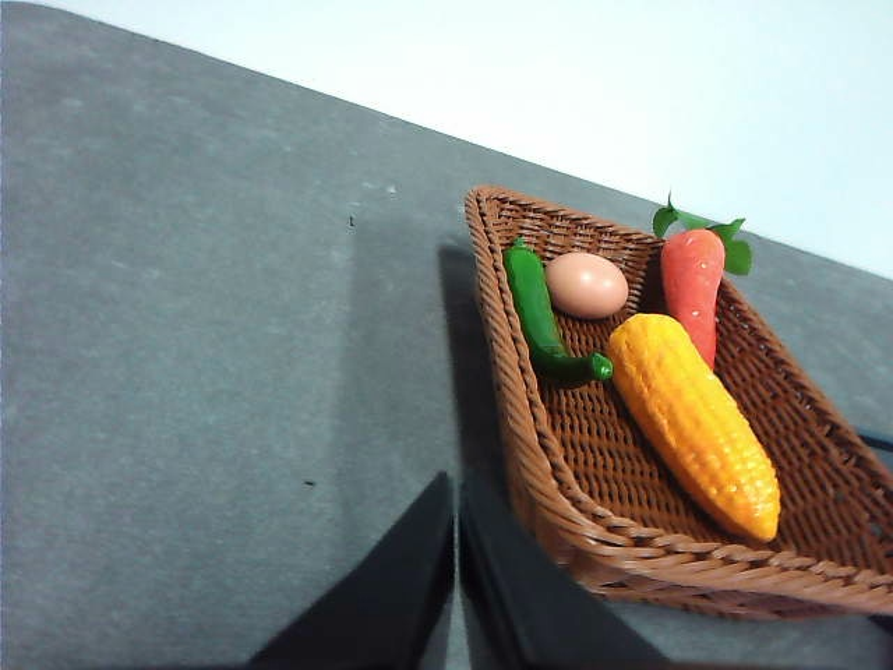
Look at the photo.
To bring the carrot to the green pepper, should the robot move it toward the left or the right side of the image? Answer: left
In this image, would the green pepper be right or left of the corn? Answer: left
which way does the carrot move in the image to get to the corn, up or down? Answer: down
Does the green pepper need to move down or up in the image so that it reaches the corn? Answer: down
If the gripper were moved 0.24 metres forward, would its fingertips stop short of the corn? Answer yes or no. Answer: No.
